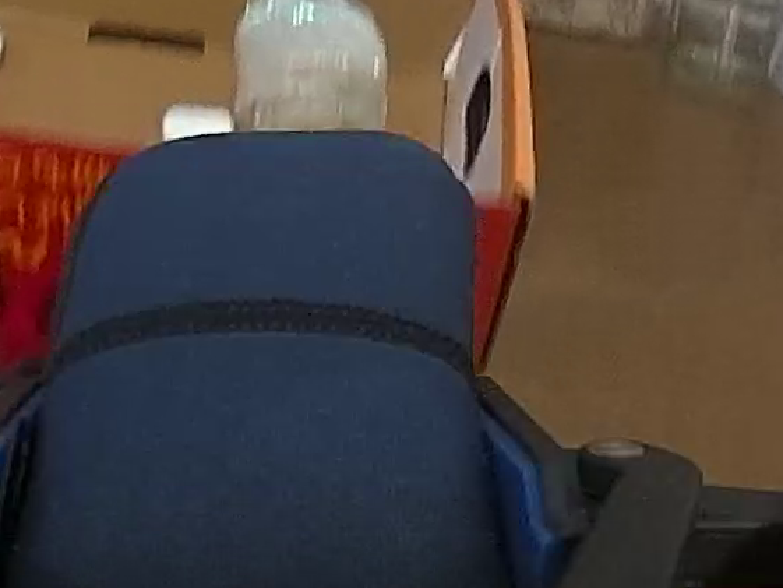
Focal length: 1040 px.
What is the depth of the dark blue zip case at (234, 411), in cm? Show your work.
Physical size ≈ 5.4 cm
Endpoints: (32, 417), (479, 404)
Size in the image = √((479 - 32)² + (417 - 404)²) = 447 px
Depth = focal length · physical size / size in the image = 1040 · 5.4 / 447 = 12.6 cm
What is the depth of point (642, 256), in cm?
37.8
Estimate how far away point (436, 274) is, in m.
0.140
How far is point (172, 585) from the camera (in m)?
0.102
